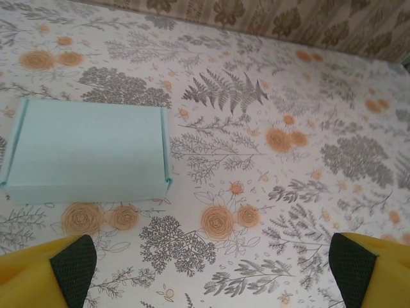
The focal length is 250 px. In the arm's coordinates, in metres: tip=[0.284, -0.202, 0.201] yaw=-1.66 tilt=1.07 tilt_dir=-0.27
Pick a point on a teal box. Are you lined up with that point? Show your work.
Teal box: at (86, 151)
Going straight down, the gripper lands at: (152, 290)
Gap right in the picture ≈ -0.085 m
Gap up in the picture ≈ 0.119 m
Picture right, in the arm's axes = (cos(yaw), sin(yaw)) = (cos(-1.66), sin(-1.66)) = (-0.089, -0.996)
Picture up, in the arm's axes = (-sin(yaw), cos(yaw)) = (0.996, -0.089)
Move = gap right · picture right + gap up · picture up = -0.085 · (-0.089, -0.996) + 0.119 · (0.996, -0.089) = (0.126, 0.074) m
New position = tip + move = (0.284, -0.202) + (0.126, 0.074) = (0.410, -0.128) m
Length of the move = √(0.126² + 0.074²) = 0.146 m
Lined up (within 0.02 m)? 0.146 ≥ 0.02, so no
